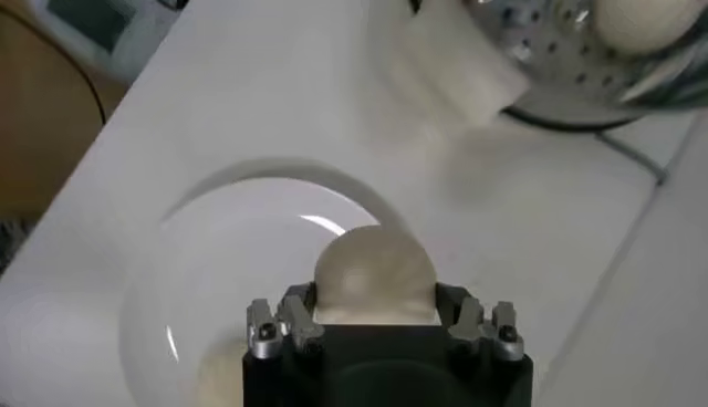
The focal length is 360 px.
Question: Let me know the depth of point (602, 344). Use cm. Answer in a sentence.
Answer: Point (602, 344) is at a depth of 42.8 cm.

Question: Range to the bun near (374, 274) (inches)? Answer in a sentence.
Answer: The camera is separated from the bun near (374, 274) by 8.6 in.

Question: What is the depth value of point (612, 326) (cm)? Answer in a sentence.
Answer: The z-distance from the camera to point (612, 326) is 43.0 cm.

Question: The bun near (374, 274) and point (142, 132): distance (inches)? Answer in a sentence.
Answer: Measured in 3D, the distance from the bun near (374, 274) to point (142, 132) is 12.4 in.

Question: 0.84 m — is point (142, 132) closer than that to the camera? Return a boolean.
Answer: true

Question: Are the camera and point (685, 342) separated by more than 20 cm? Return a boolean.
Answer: true

